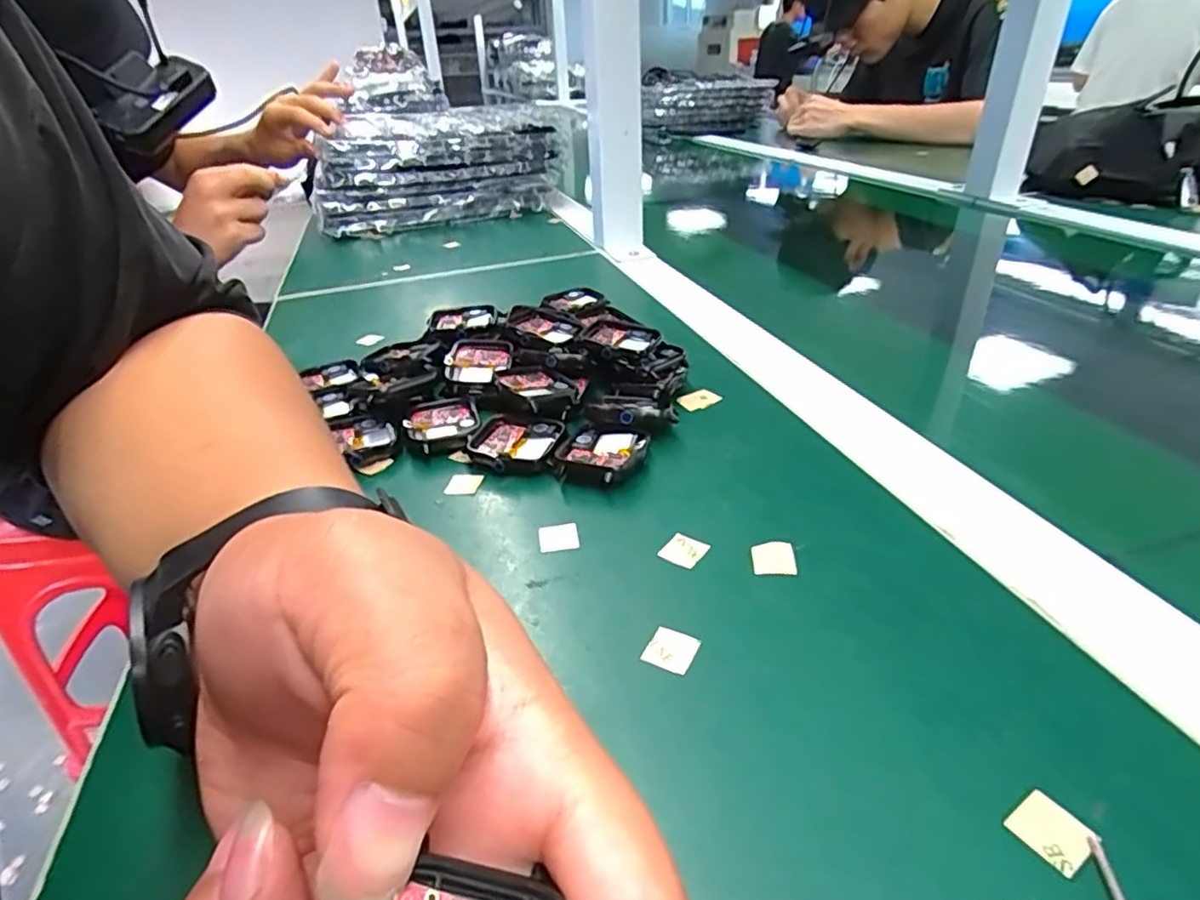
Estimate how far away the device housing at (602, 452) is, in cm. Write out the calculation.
Endpoints: (558, 449), (644, 459)
Actual span ~ 4.1 cm
Span in pixels = sqrt((644 - 558)**2 + (459 - 449)**2) = 87 px
Focal length ~ 640 px
Depth = focal length * actual span / span in pixels = 640 * 4.1 / 87 = 30.2 cm
